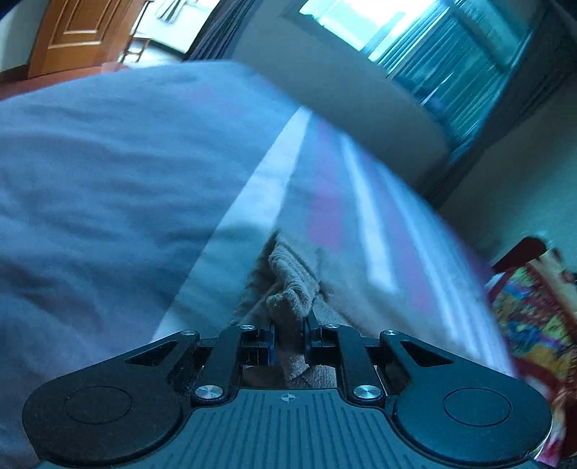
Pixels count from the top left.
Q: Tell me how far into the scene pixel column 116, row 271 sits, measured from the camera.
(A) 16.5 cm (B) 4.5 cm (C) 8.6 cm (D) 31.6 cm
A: (A)
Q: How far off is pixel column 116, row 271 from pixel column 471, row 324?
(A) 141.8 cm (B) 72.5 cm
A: (B)
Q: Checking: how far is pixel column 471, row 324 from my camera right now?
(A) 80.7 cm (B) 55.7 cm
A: (B)
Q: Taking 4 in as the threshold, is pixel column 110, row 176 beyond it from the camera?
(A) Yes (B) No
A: (A)
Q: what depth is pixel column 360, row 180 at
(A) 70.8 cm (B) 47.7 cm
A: (A)
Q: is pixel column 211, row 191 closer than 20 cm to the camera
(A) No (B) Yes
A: (A)
